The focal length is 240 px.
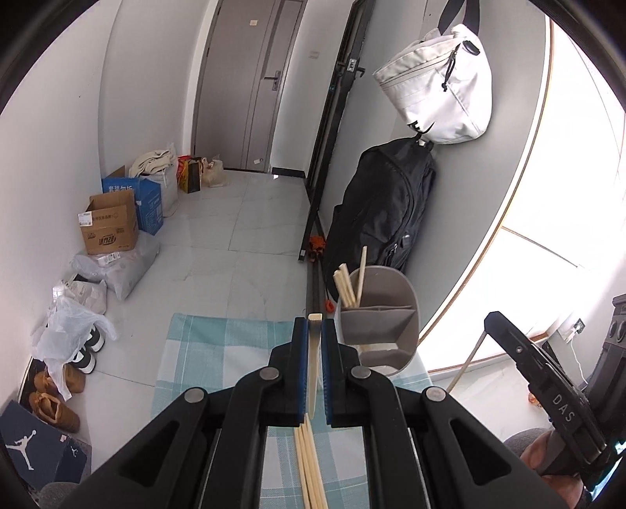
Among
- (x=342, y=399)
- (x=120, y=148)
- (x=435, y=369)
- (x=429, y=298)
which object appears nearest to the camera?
(x=342, y=399)

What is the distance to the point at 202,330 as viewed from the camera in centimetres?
35.6

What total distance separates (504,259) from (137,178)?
55.71 inches

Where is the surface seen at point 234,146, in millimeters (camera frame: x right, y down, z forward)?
(-791, -1223, 2135)

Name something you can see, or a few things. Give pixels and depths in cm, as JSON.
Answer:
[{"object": "table", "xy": [204, 352], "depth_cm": 32.6}, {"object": "grey utensil holder", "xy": [385, 313], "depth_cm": 28.2}]

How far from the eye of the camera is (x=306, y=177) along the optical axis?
2.306 meters

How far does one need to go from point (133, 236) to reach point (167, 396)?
2.991 ft

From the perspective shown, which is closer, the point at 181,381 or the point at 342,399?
the point at 342,399

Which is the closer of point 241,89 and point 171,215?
point 171,215

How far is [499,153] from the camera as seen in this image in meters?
0.300

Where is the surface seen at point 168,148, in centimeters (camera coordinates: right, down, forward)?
(-124.0, -102.4, 162.3)

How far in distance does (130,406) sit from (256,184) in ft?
6.374

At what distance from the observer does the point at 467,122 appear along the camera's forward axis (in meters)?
0.314

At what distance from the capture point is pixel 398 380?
0.355 meters

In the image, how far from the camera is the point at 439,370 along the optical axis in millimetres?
745

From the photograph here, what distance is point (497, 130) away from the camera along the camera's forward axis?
0.954ft

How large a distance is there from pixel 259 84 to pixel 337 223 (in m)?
1.998

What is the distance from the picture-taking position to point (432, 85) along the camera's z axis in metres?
0.283
